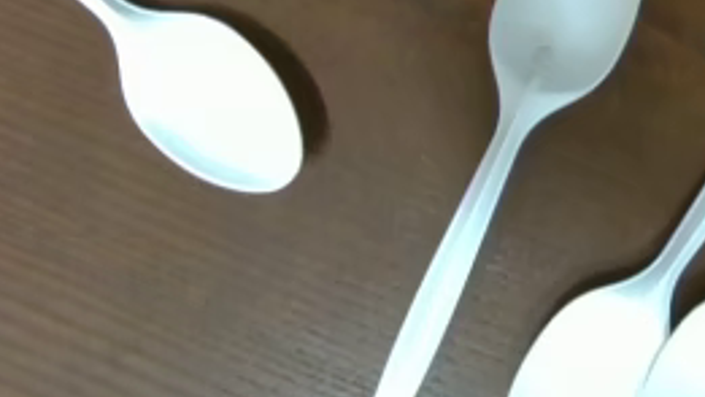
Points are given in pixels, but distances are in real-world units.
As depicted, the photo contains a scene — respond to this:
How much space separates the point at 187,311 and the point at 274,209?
3.8 cm

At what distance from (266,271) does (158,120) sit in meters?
0.050

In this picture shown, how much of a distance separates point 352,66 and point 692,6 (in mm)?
98

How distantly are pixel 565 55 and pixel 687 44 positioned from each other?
0.037 metres

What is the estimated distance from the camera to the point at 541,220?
0.798 feet

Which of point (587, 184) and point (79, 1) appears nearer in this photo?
point (587, 184)

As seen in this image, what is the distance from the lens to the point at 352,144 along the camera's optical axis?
0.255 m

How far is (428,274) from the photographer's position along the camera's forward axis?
0.250 m

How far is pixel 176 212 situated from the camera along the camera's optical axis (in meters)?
0.265

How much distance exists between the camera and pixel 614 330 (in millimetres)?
228

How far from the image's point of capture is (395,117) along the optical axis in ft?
0.828

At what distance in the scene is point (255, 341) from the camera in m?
0.260

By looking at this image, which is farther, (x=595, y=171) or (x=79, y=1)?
(x=79, y=1)

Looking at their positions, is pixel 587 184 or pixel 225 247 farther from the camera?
pixel 225 247

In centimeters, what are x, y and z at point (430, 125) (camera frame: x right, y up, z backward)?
(2.3, 2.1, -25.0)

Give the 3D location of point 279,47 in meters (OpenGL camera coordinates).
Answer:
(-0.019, 0.043, -0.260)

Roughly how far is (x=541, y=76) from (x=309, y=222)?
0.077 m

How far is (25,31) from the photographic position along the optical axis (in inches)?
10.83

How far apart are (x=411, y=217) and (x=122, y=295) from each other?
0.277 ft

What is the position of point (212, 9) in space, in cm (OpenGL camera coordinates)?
(-3.8, 5.3, -26.4)

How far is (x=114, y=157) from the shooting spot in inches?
10.59
